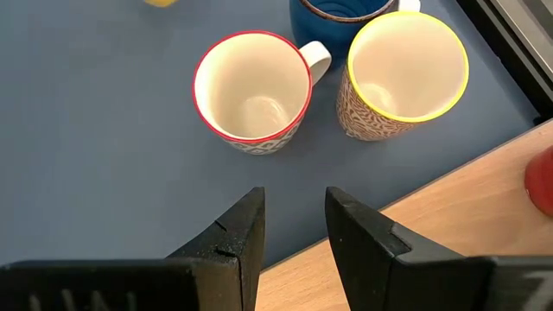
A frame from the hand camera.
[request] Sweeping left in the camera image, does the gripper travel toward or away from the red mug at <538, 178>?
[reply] away from
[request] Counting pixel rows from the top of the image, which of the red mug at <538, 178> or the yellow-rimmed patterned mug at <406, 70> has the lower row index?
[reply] the yellow-rimmed patterned mug
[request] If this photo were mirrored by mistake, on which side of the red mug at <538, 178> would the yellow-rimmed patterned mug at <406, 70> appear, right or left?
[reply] right
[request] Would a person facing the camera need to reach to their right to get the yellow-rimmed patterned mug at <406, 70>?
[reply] no
